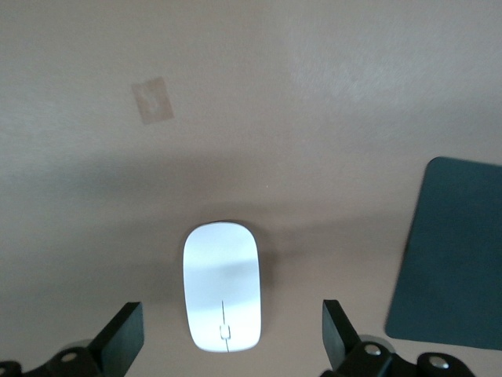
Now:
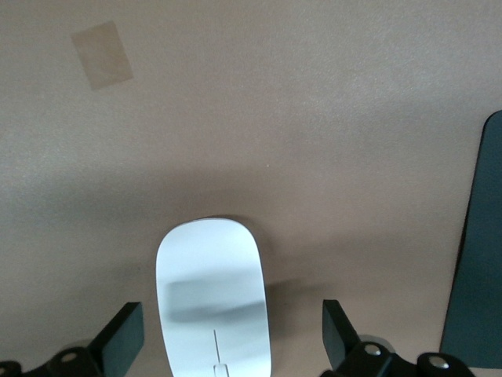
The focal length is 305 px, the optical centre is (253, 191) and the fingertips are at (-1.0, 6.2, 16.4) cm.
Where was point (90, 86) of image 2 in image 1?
[142, 121]
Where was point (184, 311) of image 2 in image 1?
[201, 287]
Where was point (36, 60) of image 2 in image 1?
[104, 100]
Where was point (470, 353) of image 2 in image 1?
[412, 327]
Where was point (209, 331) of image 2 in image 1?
[218, 301]
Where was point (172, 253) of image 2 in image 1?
[194, 248]
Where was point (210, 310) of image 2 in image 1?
[220, 286]
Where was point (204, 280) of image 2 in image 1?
[216, 268]
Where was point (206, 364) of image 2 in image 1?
[214, 326]
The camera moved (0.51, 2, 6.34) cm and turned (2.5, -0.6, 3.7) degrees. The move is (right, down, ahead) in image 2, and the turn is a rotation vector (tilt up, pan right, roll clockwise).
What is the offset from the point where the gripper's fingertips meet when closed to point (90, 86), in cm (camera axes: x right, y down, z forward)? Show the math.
Match in image 1: (142, 121)
Lens distortion: small
Without the rotation = (142, 121) rotated by (-2.5, 0.6, -3.7) degrees = (143, 142)
Shift in y = 142 - 86 = 56 px
Pixels from centre = 142 - 191 = -49 px
Depth = (focal length * move down - pixels from centre * move ahead) / shift = (305 * 2 - (-49) * 6.34) / 56 = (610 - (-310.66)) / 56 = 920.66 / 56 = 16.4 cm
Right of the camera = (x - centre x) * depth / focal length = (90 - 253) * 16.4 / 305 = -8.8 cm
Down from the camera = (y - centre y) * depth / focal length = (86 - 191) * 16.4 / 305 = -5.6 cm
Offset = (right, down, depth) - fingertips = (-8.8, -5.6, 16.4) - (-1.0, 6.2, 16.4) = (-7.8, -11.8, 0.0) cm
Would the fingertips close on that exact spot? no
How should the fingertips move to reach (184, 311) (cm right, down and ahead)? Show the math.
Match in image 1: (201, 287)
Lens distortion: small
Without the rotation = (201, 287) rotated by (-2.5, 0.6, -3.7) degrees = (210, 305)
Shift in x = 210 - 184 = 26 px
Pixels from centre = 210 - 253 = -43 px
Depth = (focal length * move right - pixels from centre * move ahead) / shift = (305 * 0.51 - (-43) * 6.34) / 26 = (155.55 - (-272.62)) / 26 = 428.17 / 26 = 16.5 cm
Right of the camera = (x - centre x) * depth / focal length = (184 - 253) * 16.5 / 305 = -3.7 cm
Down from the camera = (y - centre y) * depth / focal length = (311 - 191) * 16.5 / 305 = 6.5 cm
Offset = (right, down, depth) - fingertips = (-3.7, 6.5, 16.5) - (-1.0, 6.2, 16.4) = (-2.7, 0.3, 0.1) cm
Would the fingertips close on that exact spot? maybe
